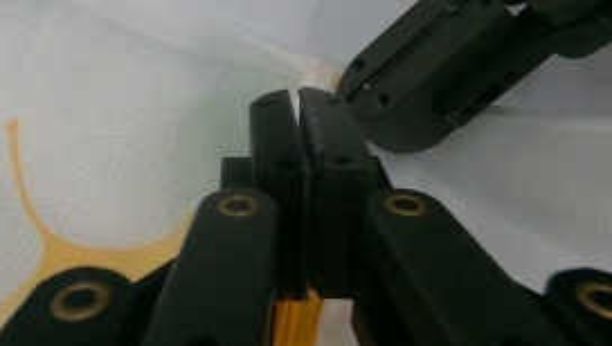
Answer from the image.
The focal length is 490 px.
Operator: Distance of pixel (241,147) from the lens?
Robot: 11.3 centimetres.
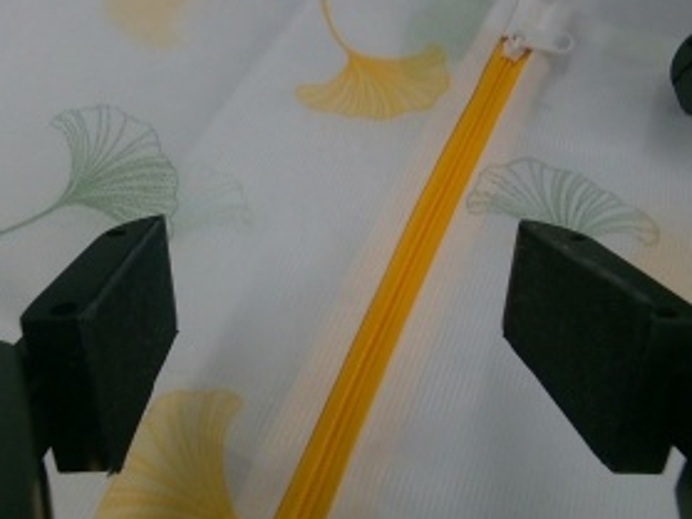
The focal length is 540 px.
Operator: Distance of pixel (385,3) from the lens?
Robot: 20.2 centimetres.
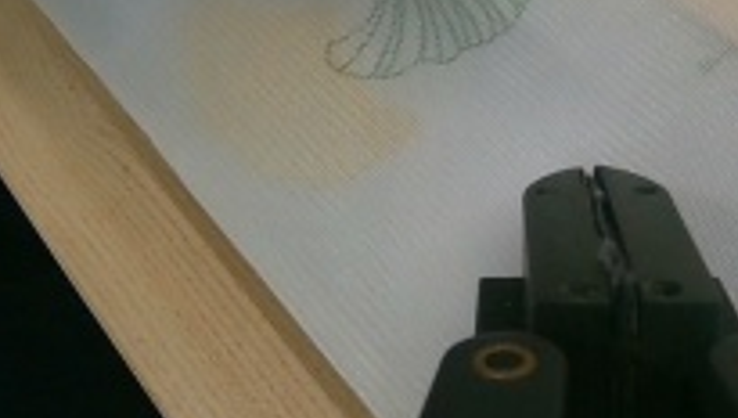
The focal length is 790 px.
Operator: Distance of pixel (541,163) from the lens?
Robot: 11.6 centimetres.
